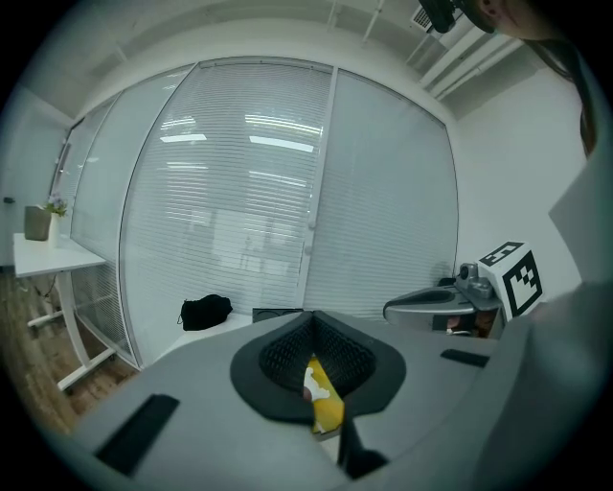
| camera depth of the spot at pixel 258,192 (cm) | 58.8 |
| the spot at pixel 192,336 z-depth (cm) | 33.8 |
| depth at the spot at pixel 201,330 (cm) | 38.6 |
